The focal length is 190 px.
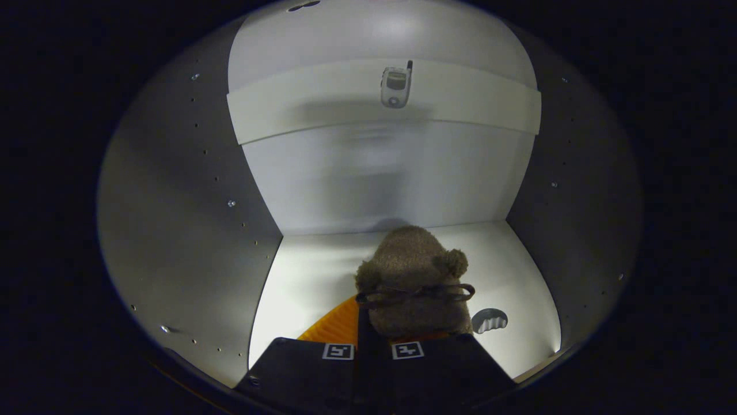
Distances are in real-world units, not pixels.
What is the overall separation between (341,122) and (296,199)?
11.9cm

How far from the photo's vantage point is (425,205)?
229 millimetres

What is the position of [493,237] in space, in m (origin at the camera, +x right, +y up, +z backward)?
(0.170, -0.036, -0.228)

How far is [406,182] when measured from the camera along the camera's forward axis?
20.4cm

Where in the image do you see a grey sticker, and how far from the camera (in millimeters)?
(489,319), 137 millimeters

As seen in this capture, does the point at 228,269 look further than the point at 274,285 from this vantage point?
No

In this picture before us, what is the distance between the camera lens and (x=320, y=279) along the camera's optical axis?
0.658ft

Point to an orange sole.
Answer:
(334, 326)

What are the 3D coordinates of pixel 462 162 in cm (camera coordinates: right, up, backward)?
(9.8, 6.6, -18.5)

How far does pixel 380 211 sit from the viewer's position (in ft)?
0.769

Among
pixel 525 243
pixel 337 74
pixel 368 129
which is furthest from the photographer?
pixel 525 243

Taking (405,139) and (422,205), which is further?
(422,205)

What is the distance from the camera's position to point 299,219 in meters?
0.242

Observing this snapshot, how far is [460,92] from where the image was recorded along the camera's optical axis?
4.97 inches

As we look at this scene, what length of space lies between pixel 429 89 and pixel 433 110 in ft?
0.082

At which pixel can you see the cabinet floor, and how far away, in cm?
(304, 271), 21.1 cm

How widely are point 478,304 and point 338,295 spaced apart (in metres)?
0.151

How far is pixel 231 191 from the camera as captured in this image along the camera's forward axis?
0.153 metres

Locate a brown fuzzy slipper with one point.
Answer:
(411, 271)

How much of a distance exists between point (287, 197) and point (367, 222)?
0.109m

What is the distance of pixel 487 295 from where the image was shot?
0.528ft

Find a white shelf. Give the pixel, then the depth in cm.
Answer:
(323,104), 13.7 cm
